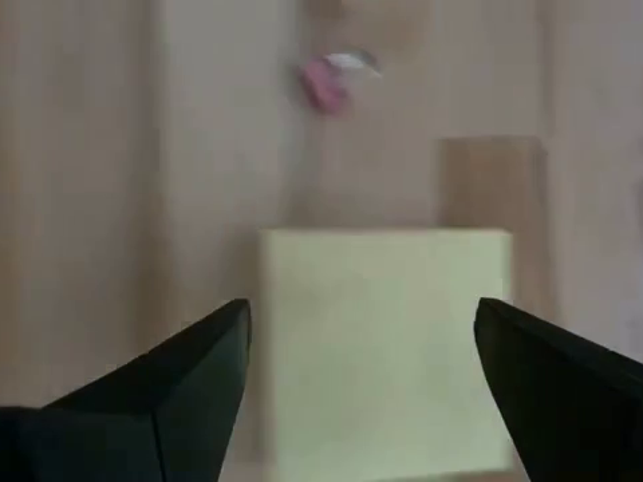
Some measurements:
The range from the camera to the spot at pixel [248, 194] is 141 millimetres.
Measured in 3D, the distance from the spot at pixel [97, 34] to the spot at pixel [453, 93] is 116 millimetres.
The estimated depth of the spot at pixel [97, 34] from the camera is 134 millimetres.
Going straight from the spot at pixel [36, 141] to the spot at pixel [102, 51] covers 34 millimetres.
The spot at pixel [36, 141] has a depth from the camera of 134 millimetres.
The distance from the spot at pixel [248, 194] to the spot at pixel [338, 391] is 73 millimetres.
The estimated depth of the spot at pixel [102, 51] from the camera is 134 millimetres.
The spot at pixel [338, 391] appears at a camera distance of 148 millimetres.
